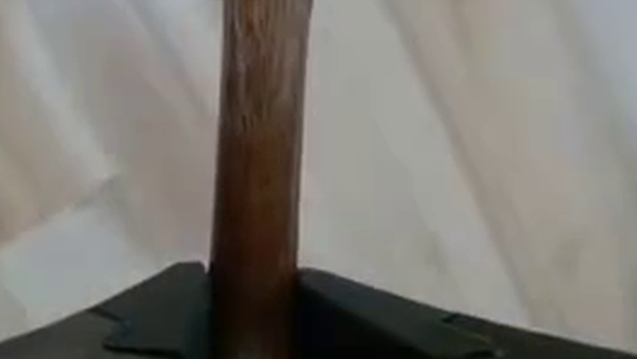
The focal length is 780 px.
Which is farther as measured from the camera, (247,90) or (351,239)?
(351,239)

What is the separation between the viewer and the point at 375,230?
0.914 ft

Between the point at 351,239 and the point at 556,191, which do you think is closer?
the point at 351,239

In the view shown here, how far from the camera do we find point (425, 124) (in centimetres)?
28.8

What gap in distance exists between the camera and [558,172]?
32.1 centimetres

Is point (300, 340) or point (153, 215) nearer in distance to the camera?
point (300, 340)

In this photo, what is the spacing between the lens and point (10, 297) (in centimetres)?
21.5

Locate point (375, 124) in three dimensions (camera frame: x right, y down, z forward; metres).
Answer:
(0.018, -0.019, 0.277)

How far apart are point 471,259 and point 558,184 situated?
49 millimetres

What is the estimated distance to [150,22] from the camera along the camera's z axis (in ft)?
0.768

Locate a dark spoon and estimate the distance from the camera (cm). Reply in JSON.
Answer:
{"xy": [259, 92], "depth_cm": 9.2}

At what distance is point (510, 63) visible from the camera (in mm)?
307

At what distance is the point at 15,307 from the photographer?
216 millimetres

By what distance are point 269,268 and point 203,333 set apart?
0.019 metres

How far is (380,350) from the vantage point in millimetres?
73

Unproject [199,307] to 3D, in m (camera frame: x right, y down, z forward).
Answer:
(-0.012, 0.013, 0.080)

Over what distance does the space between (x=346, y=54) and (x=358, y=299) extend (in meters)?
0.192

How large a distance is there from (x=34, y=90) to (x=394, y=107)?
12.5cm
